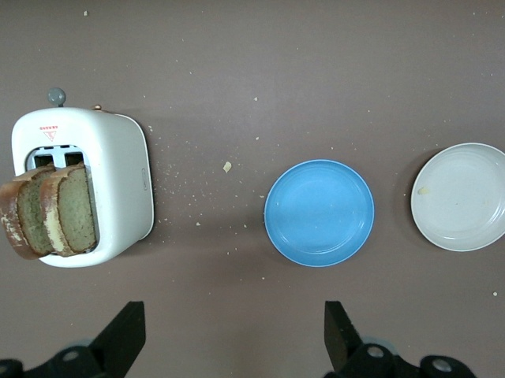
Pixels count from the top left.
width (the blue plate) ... 20.0 centimeters
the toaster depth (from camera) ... 40.2 centimeters
